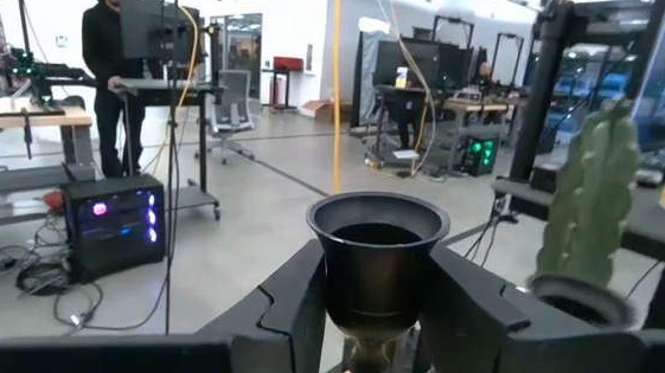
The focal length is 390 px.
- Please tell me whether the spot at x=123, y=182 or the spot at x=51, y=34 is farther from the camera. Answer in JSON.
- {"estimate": "spot at x=51, y=34"}
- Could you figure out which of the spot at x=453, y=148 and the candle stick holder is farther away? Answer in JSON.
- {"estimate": "spot at x=453, y=148"}
